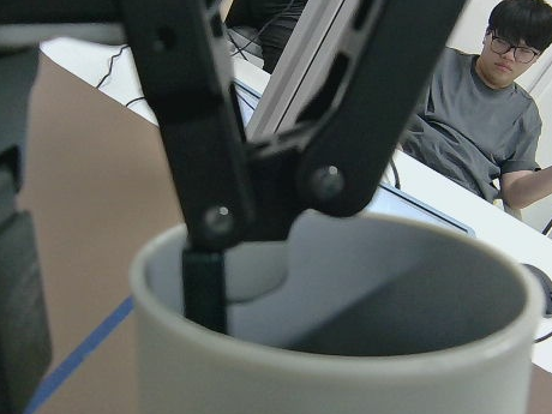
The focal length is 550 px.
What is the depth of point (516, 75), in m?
1.744
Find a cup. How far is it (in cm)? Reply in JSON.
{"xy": [378, 339], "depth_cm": 15.8}
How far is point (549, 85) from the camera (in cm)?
225.5
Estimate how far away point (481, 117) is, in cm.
170.8
